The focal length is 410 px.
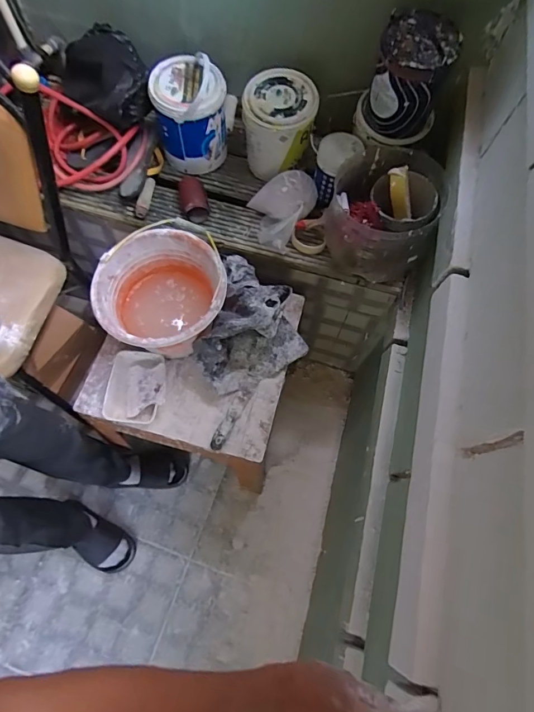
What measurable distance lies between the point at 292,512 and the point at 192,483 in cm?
32.7

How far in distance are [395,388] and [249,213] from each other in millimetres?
564

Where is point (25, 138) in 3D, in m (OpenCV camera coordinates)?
(-0.460, -0.414, 0.779)

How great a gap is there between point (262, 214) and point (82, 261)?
585 millimetres

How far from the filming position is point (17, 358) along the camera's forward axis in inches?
36.72

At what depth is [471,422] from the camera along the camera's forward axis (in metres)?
0.566

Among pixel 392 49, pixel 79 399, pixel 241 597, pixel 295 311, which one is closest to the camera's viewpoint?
pixel 392 49

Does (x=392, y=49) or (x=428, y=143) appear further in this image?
(x=428, y=143)

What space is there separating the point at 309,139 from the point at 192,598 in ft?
4.143

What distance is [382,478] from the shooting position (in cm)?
82.1

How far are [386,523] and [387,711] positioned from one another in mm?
366

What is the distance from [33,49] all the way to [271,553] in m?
1.518

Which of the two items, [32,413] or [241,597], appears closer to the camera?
[32,413]

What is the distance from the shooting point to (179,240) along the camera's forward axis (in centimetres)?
90.2

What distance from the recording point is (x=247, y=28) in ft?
3.460

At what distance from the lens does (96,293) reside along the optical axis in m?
0.841

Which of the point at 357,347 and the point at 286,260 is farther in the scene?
the point at 357,347

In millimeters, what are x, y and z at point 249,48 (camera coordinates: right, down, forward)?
(-45, -817, 1088)

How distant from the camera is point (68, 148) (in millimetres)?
1064

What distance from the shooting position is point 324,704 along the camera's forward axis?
406 millimetres

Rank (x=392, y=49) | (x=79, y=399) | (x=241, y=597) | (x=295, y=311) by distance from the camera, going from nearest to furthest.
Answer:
(x=392, y=49), (x=79, y=399), (x=295, y=311), (x=241, y=597)

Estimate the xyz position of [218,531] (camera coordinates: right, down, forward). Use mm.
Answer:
(-147, 533, 1241)

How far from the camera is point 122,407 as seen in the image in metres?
0.914
